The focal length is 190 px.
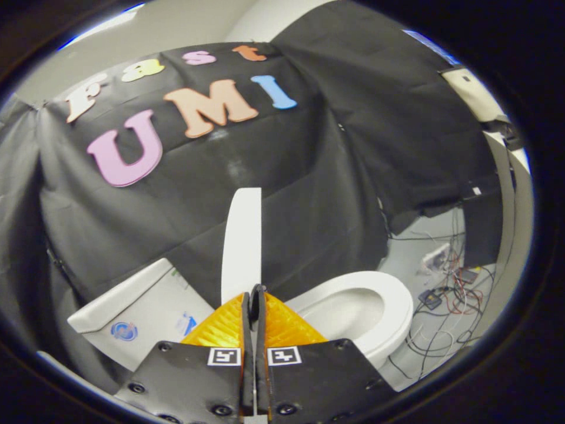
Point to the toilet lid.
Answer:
(242, 236)

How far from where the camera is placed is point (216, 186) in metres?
0.671

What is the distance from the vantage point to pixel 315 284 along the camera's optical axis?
851mm

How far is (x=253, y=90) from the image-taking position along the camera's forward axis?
756 millimetres

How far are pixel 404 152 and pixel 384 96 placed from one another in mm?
451

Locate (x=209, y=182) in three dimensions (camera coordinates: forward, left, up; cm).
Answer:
(65.8, 26.3, 12.7)

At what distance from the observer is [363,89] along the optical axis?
36.98 inches

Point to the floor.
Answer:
(417, 253)

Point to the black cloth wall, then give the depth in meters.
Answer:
(317, 176), 0.910 meters

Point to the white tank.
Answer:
(140, 312)

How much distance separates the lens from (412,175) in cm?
106.8

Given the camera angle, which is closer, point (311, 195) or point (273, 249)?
point (273, 249)

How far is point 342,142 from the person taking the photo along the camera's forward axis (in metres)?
1.015

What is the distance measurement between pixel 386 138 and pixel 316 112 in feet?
1.621

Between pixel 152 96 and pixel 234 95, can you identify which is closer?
pixel 152 96

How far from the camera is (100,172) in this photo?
46.3cm

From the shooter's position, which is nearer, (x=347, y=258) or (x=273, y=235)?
(x=273, y=235)

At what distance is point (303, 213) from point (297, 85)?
868 millimetres

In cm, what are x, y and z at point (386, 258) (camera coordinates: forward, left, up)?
(99.7, -62.5, -30.4)

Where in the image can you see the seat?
(376, 306)

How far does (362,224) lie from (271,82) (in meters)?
1.021

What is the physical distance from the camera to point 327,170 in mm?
947
